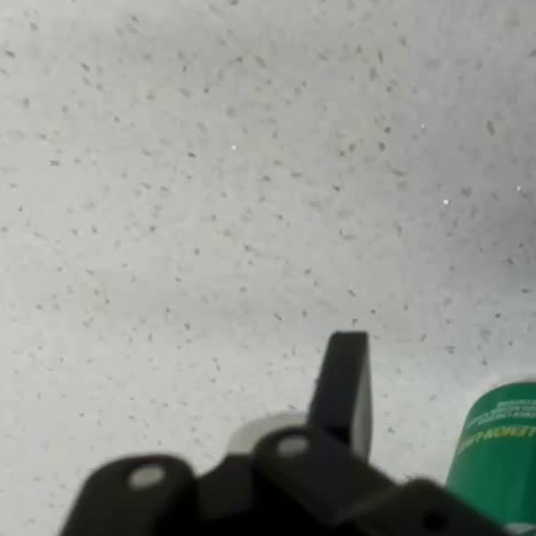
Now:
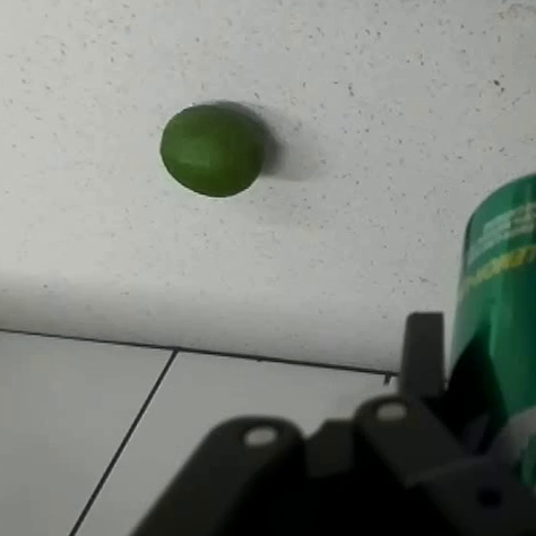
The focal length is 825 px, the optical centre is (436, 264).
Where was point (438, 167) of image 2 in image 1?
out of view
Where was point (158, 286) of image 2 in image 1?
out of view
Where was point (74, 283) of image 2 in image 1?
out of view
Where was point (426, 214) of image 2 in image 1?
out of view
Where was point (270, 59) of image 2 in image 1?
out of view
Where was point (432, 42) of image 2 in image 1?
out of view
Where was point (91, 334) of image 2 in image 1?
out of view
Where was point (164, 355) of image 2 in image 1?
out of view
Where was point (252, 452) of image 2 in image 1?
on the gripper
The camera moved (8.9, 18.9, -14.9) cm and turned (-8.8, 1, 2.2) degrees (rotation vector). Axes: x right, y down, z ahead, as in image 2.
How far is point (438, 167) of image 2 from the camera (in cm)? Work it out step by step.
Match in image 1: out of view, so can't triangulate
Depth ~ 53.9 cm
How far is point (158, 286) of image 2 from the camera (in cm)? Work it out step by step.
Match in image 1: out of view, so can't triangulate
Depth ~ 70.0 cm
